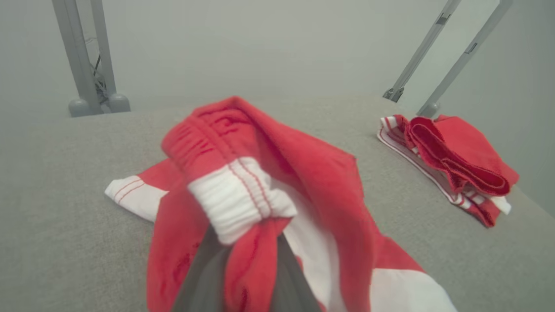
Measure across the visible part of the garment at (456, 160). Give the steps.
Real span ≈ 15.9 cm
Opposite edges: (411, 120), (510, 207)
Span in the image = √((510 - 411)² + (207 - 120)²) = 132 px
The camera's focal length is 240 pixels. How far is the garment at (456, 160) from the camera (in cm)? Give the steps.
Depth = focal length · real span / span in the image = 240 · 15.9 / 132 = 28.9 cm
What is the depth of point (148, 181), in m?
0.197
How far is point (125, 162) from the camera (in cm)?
21.6
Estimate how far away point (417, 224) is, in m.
0.237
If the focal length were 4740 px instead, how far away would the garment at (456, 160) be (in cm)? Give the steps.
Depth = focal length · real span / span in the image = 4740 · 15.9 / 132 = 571.0 cm
